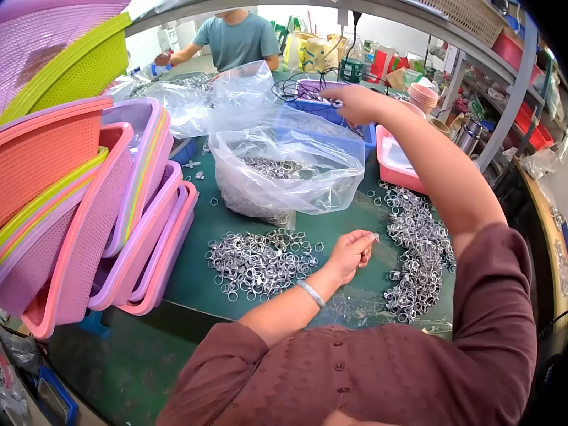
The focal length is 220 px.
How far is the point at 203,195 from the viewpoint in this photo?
53.9 cm

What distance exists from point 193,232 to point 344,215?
35.9 centimetres

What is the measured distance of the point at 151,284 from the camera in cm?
30.6

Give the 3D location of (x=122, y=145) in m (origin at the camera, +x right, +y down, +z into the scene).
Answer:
(-0.189, -0.082, 0.197)

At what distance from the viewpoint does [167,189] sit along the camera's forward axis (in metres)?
0.316

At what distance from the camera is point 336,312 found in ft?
1.256

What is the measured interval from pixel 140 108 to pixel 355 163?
1.279ft

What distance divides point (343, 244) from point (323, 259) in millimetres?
84

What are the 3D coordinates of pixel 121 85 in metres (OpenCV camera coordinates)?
(-0.732, -0.601, 0.666)

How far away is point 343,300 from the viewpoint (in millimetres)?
395

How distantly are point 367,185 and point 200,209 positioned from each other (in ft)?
1.445

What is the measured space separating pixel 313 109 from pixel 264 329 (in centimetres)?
66.2

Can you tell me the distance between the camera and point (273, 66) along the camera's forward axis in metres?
0.994

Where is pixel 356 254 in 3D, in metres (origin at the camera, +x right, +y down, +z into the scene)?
(0.125, 0.070, 0.355)

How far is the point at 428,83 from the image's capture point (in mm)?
1377

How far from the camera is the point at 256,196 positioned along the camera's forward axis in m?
0.349

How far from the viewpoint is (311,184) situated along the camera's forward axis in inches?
14.33
